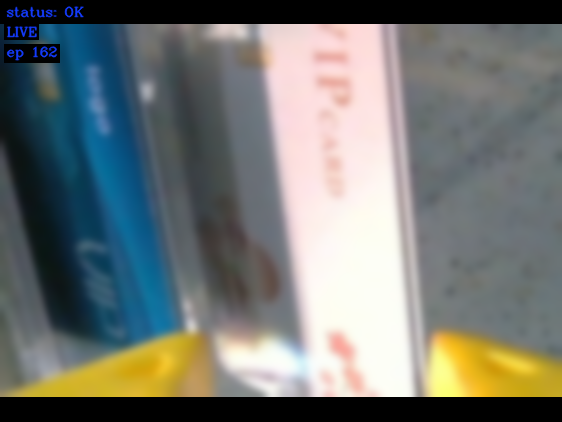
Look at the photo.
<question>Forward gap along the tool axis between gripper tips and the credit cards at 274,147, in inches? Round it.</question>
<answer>Approx. 1 inch</answer>
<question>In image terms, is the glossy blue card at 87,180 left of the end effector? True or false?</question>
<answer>True</answer>
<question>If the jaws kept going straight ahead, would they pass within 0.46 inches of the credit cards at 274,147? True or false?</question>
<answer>False</answer>
